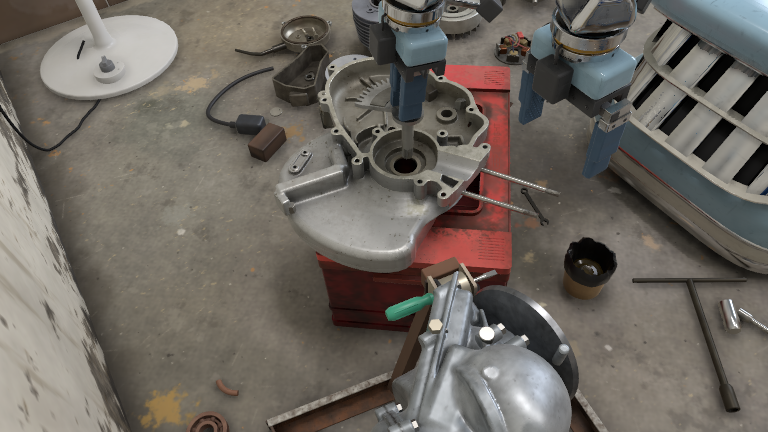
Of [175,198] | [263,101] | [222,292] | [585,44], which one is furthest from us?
[263,101]

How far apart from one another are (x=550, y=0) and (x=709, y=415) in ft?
3.514

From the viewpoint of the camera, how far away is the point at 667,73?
3.214ft

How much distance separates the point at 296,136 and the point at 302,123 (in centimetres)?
4.1

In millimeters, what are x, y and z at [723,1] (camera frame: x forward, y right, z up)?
(859, 483, 305)

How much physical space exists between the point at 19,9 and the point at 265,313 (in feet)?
3.630

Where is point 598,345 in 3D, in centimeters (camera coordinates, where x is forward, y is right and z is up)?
(93.6, 33.3, -20.1)

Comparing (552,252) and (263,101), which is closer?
(552,252)

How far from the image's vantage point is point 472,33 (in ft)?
4.798

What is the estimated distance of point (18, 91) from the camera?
1.414m

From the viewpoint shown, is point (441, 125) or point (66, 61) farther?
point (66, 61)

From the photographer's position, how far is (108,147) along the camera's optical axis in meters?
1.277

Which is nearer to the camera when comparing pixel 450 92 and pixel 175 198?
pixel 450 92

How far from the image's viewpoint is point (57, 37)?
154.6 cm

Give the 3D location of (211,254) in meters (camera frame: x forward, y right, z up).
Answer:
(1.086, -0.311, -0.069)

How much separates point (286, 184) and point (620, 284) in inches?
22.72

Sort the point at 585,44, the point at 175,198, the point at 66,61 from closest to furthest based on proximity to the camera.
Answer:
the point at 585,44 < the point at 175,198 < the point at 66,61

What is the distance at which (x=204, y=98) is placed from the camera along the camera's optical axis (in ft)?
4.468

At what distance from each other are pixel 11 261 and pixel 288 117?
0.676m

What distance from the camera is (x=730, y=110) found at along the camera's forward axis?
0.918 meters

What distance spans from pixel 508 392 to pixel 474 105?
478 millimetres

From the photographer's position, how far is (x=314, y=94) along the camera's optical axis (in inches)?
51.67

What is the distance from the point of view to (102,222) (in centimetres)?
114.7
